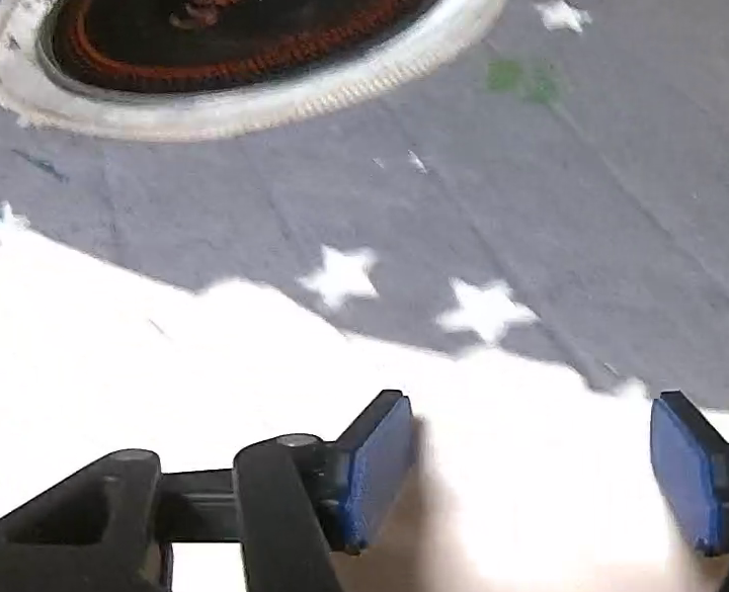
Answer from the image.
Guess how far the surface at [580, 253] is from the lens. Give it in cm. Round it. Depth: 23 cm.
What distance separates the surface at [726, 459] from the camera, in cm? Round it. 9 cm, roughly.
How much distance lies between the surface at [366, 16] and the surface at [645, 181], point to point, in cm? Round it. 17 cm or so.
